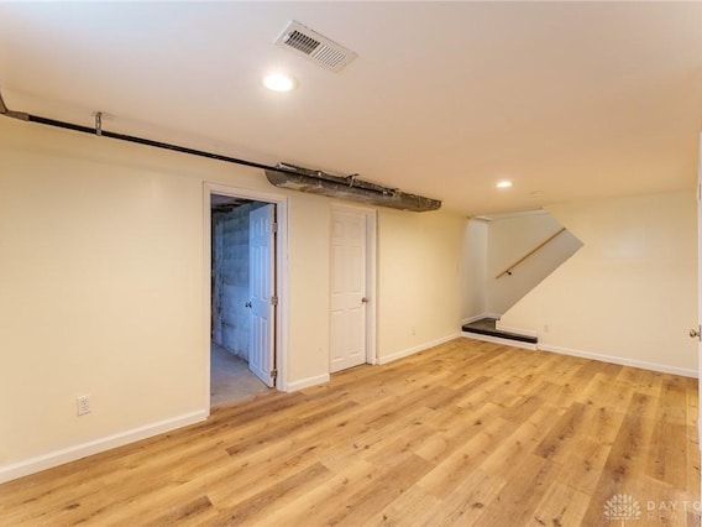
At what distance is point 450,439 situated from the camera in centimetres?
259

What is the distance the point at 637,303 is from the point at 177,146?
580 centimetres

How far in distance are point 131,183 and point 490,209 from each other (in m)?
5.05

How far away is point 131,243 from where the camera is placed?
2463 millimetres

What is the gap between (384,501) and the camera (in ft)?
6.26

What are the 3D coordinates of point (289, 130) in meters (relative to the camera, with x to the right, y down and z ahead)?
(-0.44, -0.95, 2.29)

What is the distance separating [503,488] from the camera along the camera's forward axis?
2.05 metres

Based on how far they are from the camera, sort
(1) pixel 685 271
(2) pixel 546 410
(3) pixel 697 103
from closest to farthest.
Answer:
(3) pixel 697 103
(2) pixel 546 410
(1) pixel 685 271

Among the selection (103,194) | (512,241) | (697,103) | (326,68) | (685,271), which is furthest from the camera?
(512,241)

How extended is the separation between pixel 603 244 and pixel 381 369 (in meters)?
3.68

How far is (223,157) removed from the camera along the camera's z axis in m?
2.62

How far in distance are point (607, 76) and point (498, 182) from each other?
2096 millimetres

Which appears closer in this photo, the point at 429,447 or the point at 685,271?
the point at 429,447

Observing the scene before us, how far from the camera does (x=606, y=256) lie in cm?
467

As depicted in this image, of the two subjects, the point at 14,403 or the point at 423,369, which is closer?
the point at 14,403

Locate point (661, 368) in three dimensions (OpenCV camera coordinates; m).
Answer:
(4.04, 1.36, 4.24)

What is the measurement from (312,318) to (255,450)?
1.52 metres

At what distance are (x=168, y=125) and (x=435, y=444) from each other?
3071 mm

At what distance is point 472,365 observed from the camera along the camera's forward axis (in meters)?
4.45

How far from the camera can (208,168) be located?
9.32ft

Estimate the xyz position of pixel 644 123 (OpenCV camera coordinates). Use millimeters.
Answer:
(1938, -928, 2151)

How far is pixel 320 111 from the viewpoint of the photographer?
201cm

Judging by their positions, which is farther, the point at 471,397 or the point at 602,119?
the point at 471,397
